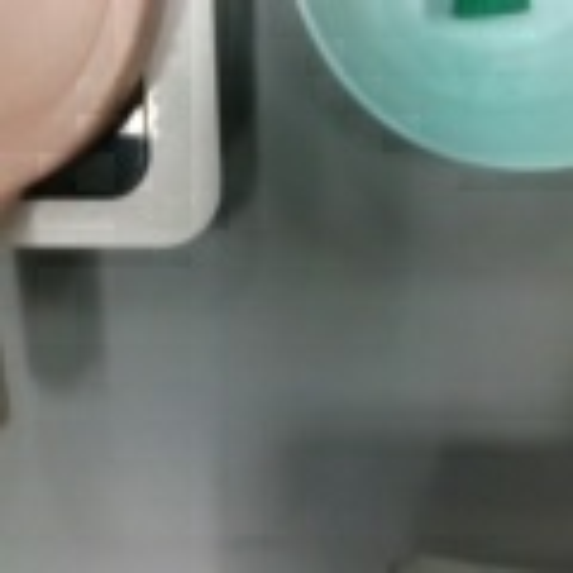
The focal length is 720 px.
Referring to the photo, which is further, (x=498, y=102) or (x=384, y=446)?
(x=384, y=446)

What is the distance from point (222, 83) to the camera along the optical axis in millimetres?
232

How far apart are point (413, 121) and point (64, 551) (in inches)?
8.61

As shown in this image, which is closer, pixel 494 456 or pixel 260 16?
pixel 260 16

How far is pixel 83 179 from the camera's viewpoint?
216mm

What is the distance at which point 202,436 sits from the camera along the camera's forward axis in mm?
272

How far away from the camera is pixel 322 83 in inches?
9.09

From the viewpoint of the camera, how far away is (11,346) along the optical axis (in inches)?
10.40

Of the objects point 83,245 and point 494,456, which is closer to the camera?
point 83,245

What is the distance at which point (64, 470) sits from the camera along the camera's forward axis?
28.0cm

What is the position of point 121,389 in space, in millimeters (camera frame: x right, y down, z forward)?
(-69, 30, 267)

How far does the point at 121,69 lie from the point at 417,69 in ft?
0.281

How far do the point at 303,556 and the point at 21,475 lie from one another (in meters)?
0.114

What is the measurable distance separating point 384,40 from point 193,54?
57mm

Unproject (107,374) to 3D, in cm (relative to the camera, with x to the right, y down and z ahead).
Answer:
(-7.4, 2.4, 26.6)

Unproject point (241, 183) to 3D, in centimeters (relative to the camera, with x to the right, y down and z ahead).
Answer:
(-2.3, -4.2, 24.1)

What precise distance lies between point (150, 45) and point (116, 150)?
0.034 metres

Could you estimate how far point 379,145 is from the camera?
23.6 cm

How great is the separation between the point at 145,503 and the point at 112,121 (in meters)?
0.153

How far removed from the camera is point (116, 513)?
0.938ft

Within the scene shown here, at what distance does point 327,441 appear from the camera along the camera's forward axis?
27.1cm
